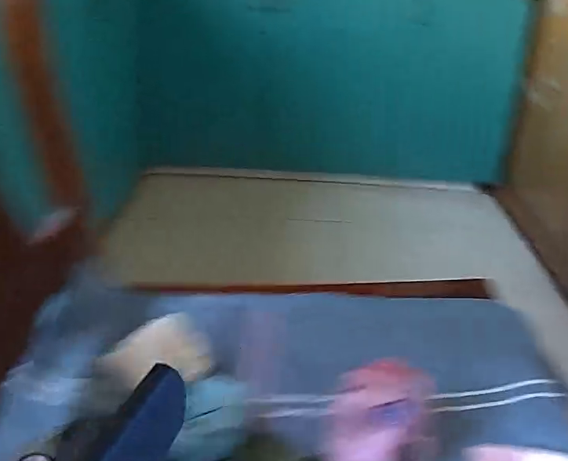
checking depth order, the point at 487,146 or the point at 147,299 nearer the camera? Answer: The point at 147,299.
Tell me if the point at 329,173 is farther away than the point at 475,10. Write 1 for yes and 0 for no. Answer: 1
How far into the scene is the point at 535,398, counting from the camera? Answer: About 0.31 m.
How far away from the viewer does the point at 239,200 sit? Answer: About 1.55 m.
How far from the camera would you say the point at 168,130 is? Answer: About 1.59 m.
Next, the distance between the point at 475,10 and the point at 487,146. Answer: About 0.49 m.
